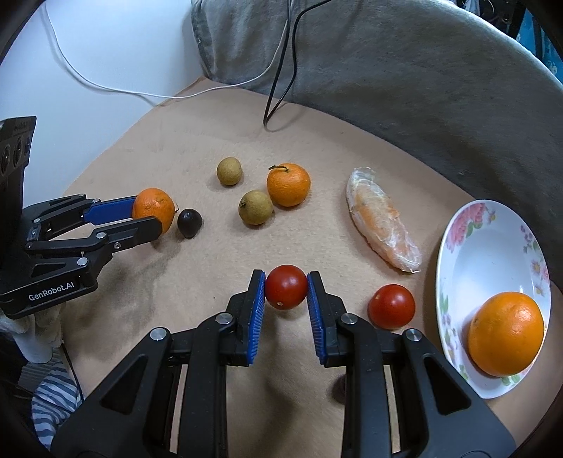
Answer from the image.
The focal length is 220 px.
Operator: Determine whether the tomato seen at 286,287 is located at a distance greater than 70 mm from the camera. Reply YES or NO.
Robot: YES
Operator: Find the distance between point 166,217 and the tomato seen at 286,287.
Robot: 107 mm
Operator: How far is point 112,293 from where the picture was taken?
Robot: 144 mm
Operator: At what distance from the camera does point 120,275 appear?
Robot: 154 mm
